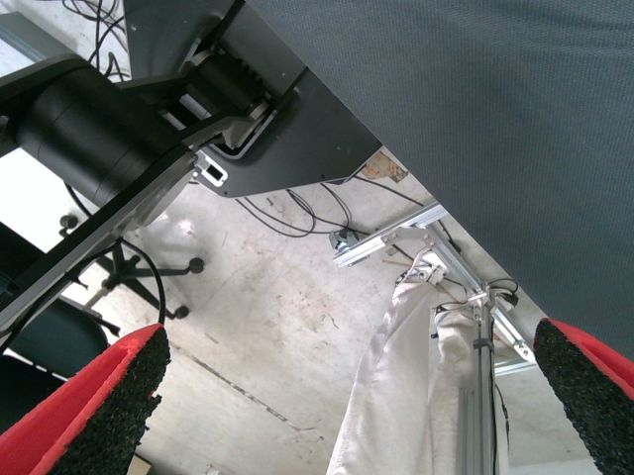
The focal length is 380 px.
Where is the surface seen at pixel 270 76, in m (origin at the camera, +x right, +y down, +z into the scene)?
(-0.103, -0.364, 0.825)

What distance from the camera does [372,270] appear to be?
1533mm

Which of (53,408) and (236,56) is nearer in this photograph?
(53,408)

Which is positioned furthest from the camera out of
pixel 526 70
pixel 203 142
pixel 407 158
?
pixel 203 142

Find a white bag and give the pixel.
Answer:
(396, 397)

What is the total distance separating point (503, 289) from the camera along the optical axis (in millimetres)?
1333

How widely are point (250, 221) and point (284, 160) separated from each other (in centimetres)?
70.9

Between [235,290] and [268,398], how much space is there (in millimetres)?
1028

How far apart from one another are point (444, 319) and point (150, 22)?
117.6 cm

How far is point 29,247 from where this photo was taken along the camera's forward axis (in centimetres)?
32.3

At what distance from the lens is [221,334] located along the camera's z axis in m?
2.221

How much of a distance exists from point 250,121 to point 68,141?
1.408 feet

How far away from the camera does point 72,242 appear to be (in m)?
0.338

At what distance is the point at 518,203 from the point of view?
172mm

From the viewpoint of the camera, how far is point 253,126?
81.3 cm

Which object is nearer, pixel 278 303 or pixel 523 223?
pixel 523 223

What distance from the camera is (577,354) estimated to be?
0.262 ft

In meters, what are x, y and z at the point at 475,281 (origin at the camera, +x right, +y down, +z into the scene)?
(0.510, 0.121, 1.233)
